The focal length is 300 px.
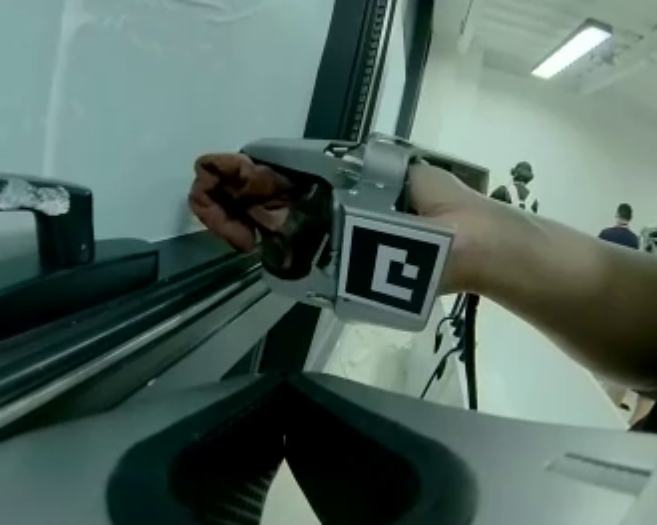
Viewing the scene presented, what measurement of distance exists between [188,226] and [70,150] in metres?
0.14

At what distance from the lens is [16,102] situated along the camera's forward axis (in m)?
0.09

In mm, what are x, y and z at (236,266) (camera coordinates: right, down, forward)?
(-75, 4, 240)

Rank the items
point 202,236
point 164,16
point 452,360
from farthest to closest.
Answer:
point 452,360 > point 202,236 > point 164,16

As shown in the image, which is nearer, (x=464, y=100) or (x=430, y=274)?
(x=430, y=274)

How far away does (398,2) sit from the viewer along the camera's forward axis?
16.89 inches

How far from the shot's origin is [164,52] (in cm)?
16.2

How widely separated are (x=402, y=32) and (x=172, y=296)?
5.262 feet

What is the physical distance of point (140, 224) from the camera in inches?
8.06

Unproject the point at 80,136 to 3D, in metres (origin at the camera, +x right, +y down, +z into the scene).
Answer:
(-0.143, -0.072, 0.131)

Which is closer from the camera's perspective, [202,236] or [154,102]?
[154,102]

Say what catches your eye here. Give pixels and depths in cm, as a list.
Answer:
- cloth (226, 184): 20.2 cm

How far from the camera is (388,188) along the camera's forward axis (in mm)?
176

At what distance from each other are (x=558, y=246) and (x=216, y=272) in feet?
0.74

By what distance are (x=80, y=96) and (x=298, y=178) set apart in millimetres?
159

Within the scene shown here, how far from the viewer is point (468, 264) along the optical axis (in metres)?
0.17

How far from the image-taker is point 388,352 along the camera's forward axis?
7.149 feet

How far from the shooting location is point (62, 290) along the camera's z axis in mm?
107
